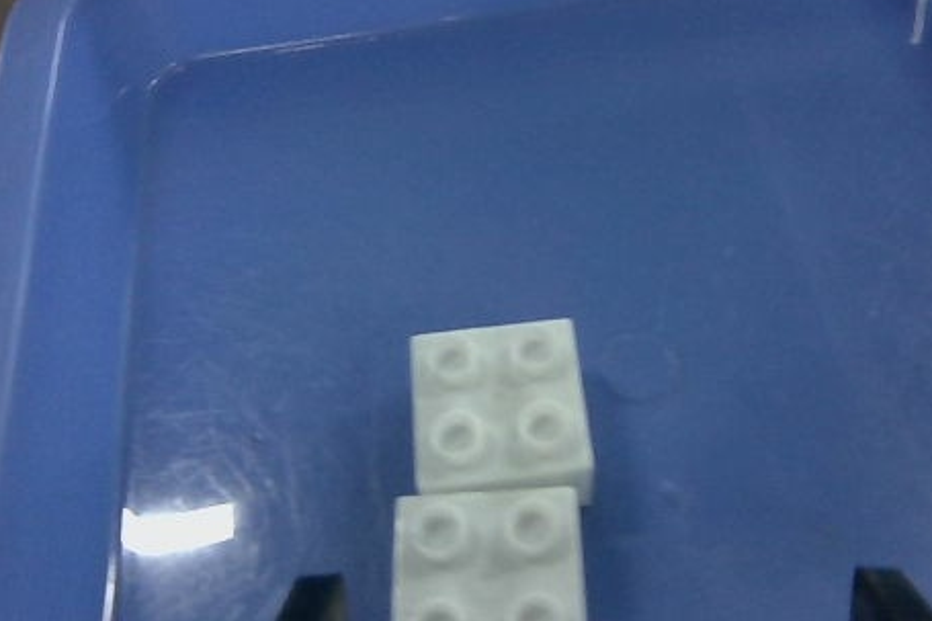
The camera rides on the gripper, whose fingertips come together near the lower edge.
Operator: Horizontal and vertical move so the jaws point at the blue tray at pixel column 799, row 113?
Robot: 5.9 cm to the right and 8.6 cm up in the gripper frame.
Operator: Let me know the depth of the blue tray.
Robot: Looks like 24.4 cm.
